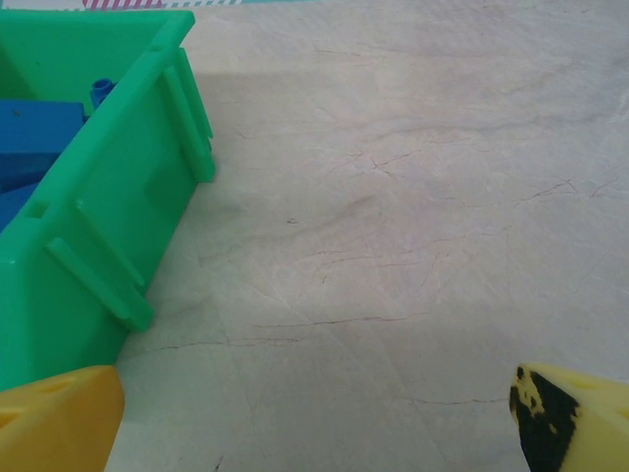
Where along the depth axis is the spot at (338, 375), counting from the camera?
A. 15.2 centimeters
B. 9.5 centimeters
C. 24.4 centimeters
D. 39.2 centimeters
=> A.
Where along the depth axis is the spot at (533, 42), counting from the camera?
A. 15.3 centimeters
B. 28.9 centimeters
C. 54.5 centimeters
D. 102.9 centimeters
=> B.
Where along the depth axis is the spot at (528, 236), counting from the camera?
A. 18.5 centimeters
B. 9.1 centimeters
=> A.
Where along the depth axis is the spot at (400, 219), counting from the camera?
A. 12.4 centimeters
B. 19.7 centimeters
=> B.
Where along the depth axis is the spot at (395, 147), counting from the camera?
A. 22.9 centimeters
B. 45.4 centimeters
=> A.
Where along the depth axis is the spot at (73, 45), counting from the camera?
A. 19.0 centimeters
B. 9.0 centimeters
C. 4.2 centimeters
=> A.
